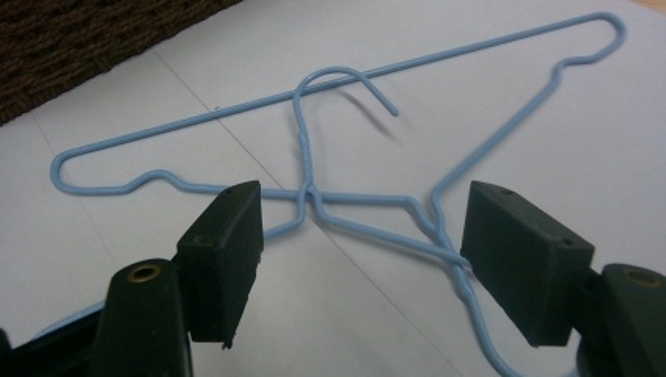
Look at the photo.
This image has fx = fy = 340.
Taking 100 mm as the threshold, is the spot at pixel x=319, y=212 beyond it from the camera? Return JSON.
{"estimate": true}
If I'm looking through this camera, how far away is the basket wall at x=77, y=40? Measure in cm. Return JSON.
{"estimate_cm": 22.4}
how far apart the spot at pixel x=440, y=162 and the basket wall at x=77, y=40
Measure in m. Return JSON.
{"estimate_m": 0.247}
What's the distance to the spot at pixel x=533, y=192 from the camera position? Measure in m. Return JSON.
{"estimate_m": 0.185}
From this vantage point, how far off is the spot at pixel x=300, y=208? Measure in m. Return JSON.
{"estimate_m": 0.183}
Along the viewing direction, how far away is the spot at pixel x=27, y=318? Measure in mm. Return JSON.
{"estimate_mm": 163}
